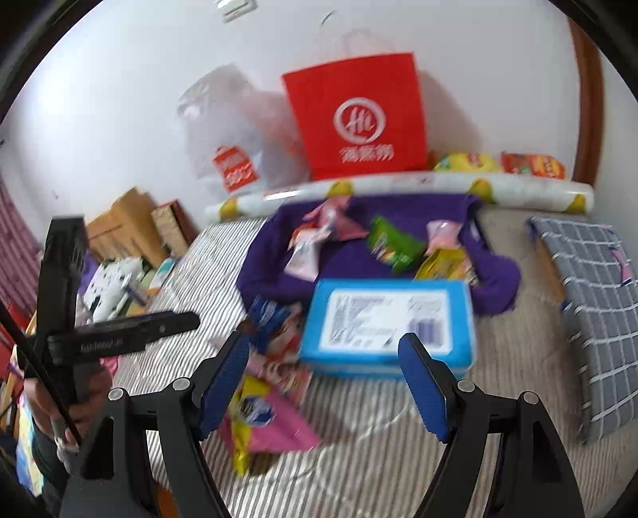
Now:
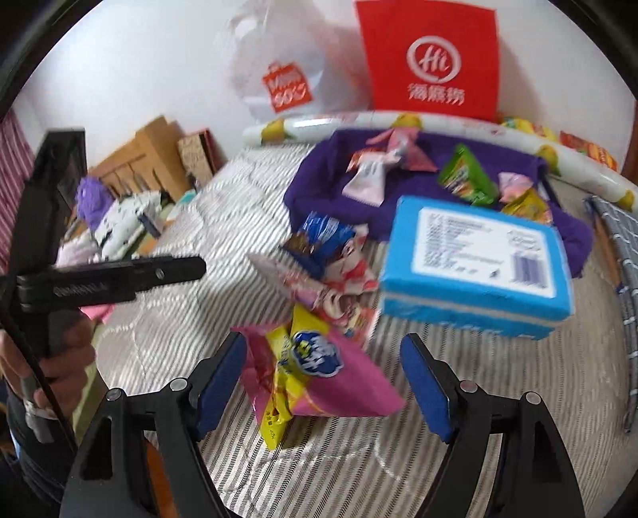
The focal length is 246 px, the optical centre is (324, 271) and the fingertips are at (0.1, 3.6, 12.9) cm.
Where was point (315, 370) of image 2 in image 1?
[252, 424]
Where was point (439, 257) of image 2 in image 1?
[340, 335]
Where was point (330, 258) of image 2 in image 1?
[271, 336]
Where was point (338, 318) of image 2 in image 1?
[277, 383]
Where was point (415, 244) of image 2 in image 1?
[323, 326]
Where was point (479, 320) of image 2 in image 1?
[388, 375]
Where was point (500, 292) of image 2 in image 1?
[391, 357]
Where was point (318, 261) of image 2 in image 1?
[262, 340]
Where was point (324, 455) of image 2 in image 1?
[280, 480]
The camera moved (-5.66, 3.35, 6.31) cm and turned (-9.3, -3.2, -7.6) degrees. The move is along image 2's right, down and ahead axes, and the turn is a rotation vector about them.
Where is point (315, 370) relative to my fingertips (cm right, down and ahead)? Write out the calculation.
Same point in image 1: (252, 424)
Lens distortion: too large to triangulate
Depth by eye ~ 12.6 cm
Right of the camera ~ -0.5 cm
Down from the camera ~ 5.4 cm
From the fingertips = (right, down, depth) - fingertips = (-0.5, 5.4, 12.6) - (0.1, 3.6, 12.9) = (-0.6, 1.8, -0.3) cm
Would the fingertips close on that exact spot? maybe
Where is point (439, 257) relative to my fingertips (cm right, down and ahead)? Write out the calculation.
Same point in image 1: (340, 335)
Lens distortion: too large to triangulate
Depth by eye ~ 15.4 cm
Right of the camera ~ 7.8 cm
Down from the camera ~ -0.9 cm
From the fingertips = (right, down, depth) - fingertips = (7.8, -0.9, 15.4) - (0.1, 3.6, 12.9) = (7.7, -4.5, 2.5) cm
Would the fingertips close on that exact spot? no
